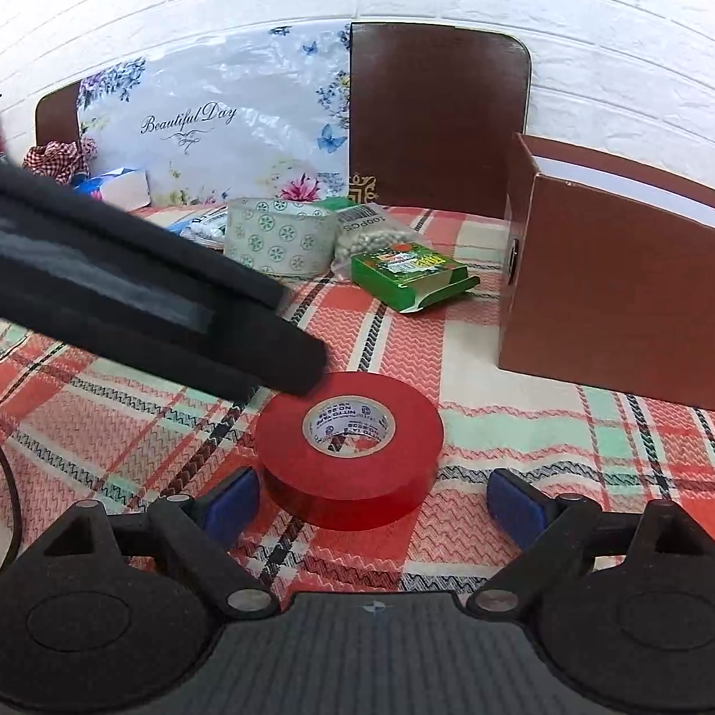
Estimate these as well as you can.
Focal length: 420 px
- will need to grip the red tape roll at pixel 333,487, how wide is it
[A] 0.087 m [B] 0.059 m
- B
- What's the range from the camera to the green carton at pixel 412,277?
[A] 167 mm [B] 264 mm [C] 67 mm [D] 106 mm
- B
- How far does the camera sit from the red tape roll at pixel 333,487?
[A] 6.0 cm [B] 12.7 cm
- B
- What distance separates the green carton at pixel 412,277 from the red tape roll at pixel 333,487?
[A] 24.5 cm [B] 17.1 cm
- B
